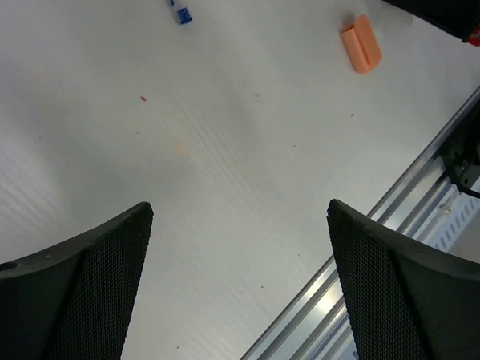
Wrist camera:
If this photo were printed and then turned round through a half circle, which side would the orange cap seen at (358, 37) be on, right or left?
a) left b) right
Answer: a)
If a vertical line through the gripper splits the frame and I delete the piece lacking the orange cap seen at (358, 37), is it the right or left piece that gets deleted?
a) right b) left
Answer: b)
